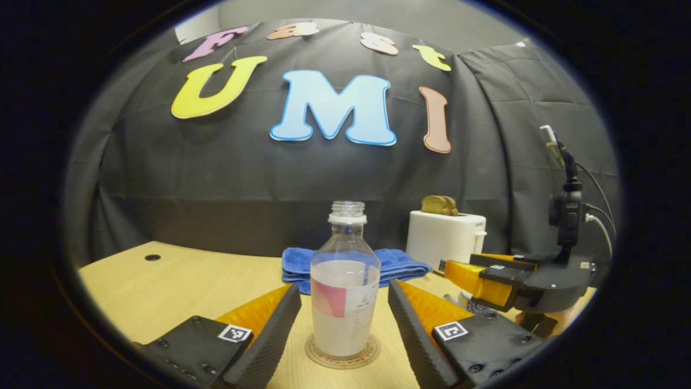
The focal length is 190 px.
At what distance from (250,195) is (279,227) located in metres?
0.125

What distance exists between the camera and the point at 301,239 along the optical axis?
0.468 metres

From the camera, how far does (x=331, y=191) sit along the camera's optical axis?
480mm

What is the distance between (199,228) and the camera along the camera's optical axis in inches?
16.59

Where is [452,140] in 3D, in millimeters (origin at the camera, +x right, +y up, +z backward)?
(374, 218, -554)

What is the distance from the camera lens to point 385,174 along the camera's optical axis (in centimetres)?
50.5

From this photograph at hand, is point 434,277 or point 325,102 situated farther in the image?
point 325,102

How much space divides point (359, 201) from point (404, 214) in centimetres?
14.2

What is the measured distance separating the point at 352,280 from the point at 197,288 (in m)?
0.318

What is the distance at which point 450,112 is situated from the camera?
1.834 feet

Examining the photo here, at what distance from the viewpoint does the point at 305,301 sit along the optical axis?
27.3 centimetres

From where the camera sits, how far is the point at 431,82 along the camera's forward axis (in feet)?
1.815

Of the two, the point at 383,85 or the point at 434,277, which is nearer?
the point at 434,277

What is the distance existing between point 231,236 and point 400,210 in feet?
1.591

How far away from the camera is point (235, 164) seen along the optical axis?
44.1 centimetres

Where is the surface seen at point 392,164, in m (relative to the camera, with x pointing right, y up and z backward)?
(0.133, 0.097, -0.510)
